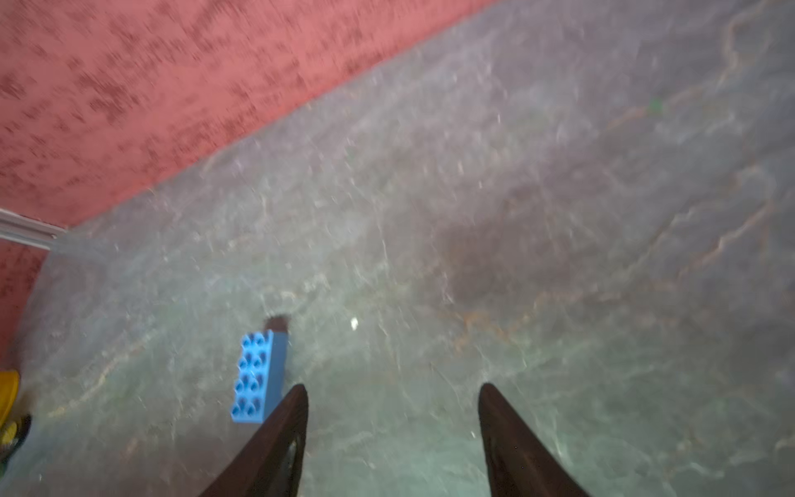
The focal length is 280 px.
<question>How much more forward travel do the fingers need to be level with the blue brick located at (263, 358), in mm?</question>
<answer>Around 105 millimetres to go.</answer>
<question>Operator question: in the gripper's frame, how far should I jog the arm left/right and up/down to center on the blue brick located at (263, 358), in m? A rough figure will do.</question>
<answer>Move the gripper 0.11 metres to the left and 0.10 metres down.</answer>
